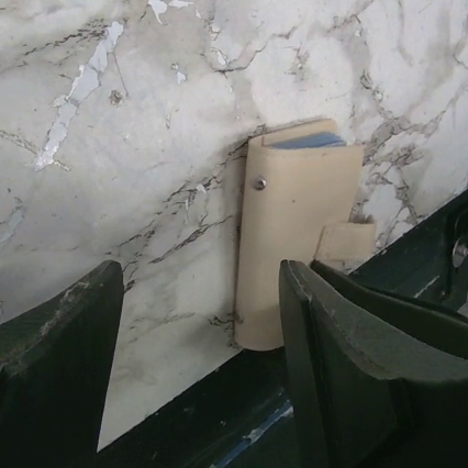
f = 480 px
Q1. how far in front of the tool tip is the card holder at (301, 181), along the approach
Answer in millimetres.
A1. 73 millimetres.

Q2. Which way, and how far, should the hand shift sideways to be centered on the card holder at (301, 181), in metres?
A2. For the card holder at (301, 181): 0.043 metres to the right.

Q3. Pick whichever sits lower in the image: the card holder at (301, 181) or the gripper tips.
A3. In the image, the gripper tips appear lower than the card holder at (301, 181).

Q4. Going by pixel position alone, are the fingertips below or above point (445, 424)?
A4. In the photo, the fingertips are above point (445, 424).

